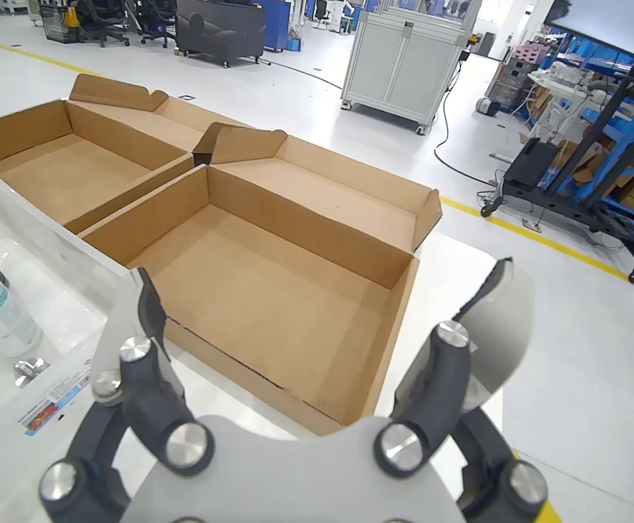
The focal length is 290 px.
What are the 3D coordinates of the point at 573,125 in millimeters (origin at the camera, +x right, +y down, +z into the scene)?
(1744, -923, 1846)

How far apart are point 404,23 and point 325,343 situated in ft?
8.790

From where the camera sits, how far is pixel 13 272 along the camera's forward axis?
306 millimetres

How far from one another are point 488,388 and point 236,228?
386 mm

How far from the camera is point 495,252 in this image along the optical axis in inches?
60.56

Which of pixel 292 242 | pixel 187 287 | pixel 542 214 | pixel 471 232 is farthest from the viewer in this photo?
pixel 542 214

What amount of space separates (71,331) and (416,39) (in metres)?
2.760

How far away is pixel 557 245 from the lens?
1709 millimetres

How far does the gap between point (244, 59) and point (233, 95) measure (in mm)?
1431

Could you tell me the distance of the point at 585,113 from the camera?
1802mm

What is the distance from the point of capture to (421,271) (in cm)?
45.2

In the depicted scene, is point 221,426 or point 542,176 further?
point 542,176

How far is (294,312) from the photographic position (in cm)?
34.3

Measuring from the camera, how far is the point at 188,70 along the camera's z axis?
273.0 centimetres

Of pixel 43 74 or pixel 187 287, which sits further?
pixel 43 74

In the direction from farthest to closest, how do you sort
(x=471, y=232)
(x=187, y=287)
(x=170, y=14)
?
(x=170, y=14), (x=471, y=232), (x=187, y=287)

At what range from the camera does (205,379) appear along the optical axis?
27.8 centimetres

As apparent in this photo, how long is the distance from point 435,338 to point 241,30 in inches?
151.90

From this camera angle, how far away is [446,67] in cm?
216.1

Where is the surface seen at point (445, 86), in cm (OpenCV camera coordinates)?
(104.3, -142.4, 224.9)

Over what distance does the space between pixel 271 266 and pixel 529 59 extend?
484.8 centimetres

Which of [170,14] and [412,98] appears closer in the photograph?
[412,98]

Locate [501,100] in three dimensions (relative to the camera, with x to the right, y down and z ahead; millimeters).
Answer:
(2456, -2145, 3680)
